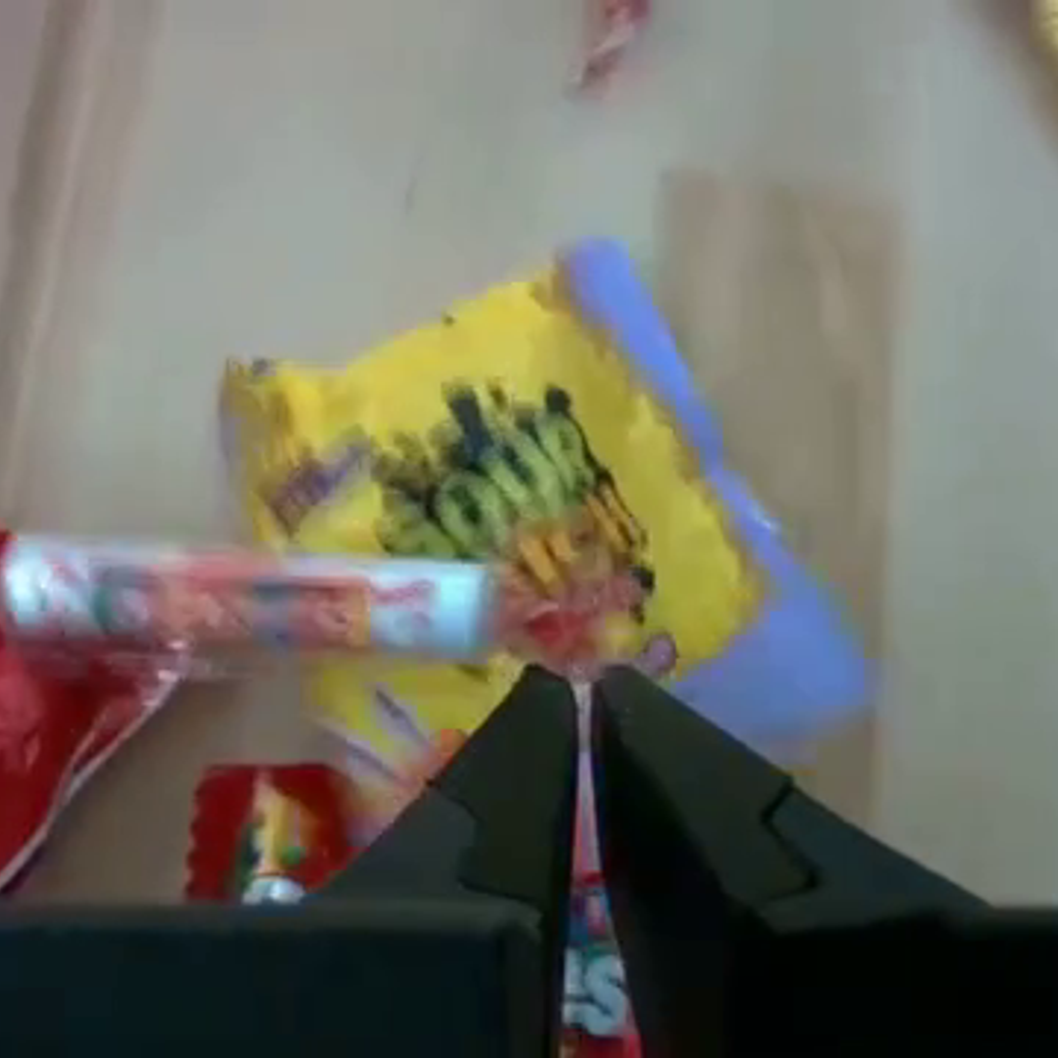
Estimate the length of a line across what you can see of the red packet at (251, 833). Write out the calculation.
Physical span ≈ 2.2 cm
Edge pixels: (192, 833), (348, 833)
Apparent span = 348 - 192 = 156 px
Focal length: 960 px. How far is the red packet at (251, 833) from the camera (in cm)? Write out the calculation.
Depth = focal length × physical span / apparent span = 960 × 2.2 / 156 = 13.5 cm
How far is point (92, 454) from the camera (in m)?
0.144
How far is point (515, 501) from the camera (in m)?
0.131
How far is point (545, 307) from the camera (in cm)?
14.1
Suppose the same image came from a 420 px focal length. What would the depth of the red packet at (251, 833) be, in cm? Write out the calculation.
Depth = focal length × physical span / apparent span = 420 × 2.2 / 156 = 5.9 cm
